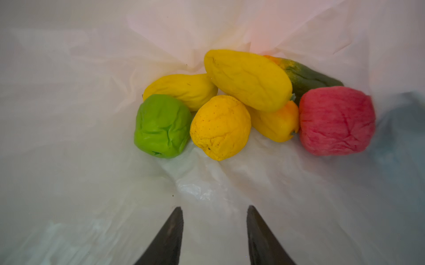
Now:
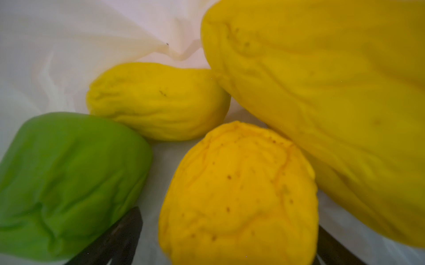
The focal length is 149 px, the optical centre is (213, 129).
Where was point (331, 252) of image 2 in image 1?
on the gripper
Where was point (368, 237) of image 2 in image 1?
[271, 152]
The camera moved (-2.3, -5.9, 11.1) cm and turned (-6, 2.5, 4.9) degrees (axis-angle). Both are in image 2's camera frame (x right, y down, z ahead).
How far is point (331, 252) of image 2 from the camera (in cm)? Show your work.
Same point in image 1: it moves with the camera, so can't triangulate
Estimated depth ≈ 6.0 cm
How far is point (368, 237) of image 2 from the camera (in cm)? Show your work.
Same point in image 1: (271, 152)
Lens distortion: small, but non-square pixels can throw off triangulation
Estimated depth ≈ 8.8 cm
